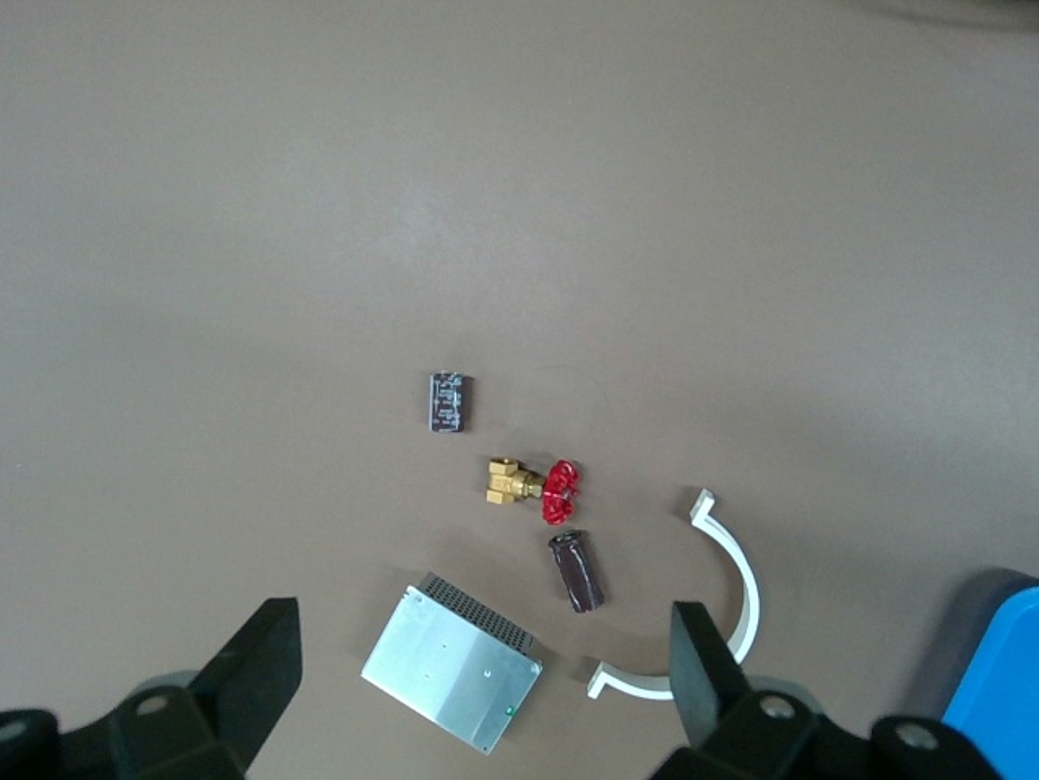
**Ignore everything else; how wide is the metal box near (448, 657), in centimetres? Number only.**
12.8

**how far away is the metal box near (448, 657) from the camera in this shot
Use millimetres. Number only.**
526

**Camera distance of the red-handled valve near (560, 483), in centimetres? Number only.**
49.4

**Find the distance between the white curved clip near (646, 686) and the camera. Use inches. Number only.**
20.5

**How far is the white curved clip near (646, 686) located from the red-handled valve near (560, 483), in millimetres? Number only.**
190

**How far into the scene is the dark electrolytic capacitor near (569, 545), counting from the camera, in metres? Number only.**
0.516

